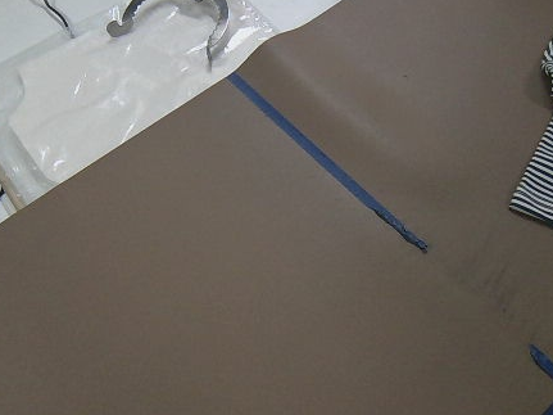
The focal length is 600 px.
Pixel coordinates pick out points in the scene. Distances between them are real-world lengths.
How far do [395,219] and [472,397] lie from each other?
0.498 feet

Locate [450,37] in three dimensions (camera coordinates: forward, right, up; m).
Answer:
(0.587, 0.171, 0.165)

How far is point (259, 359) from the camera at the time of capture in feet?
1.437

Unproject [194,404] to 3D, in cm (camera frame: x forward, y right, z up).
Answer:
(42.5, -5.9, -14.1)

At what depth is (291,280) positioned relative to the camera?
0.468 m

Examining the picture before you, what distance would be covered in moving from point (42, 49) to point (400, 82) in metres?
0.463

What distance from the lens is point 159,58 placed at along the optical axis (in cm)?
74.4

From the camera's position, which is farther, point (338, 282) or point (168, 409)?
point (338, 282)

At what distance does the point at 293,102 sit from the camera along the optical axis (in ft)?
1.831

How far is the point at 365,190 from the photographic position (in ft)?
1.655

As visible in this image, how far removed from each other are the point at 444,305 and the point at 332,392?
10.9 cm

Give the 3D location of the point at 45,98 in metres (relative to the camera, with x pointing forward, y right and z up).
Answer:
(0.721, -0.273, 0.129)

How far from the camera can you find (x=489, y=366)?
0.423 m

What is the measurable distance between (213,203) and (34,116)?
32.0 cm

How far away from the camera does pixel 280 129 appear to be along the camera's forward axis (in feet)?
1.782

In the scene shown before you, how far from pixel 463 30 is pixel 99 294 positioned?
42.2 centimetres

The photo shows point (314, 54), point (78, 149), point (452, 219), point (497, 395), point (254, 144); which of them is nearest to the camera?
point (497, 395)

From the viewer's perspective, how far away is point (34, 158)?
67.7 centimetres

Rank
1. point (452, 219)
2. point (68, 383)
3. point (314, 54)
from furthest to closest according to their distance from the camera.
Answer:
point (314, 54) > point (452, 219) > point (68, 383)

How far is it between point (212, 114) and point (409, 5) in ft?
0.770

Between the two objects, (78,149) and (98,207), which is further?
(78,149)

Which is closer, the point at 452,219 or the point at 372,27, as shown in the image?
the point at 452,219

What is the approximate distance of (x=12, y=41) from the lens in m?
0.781
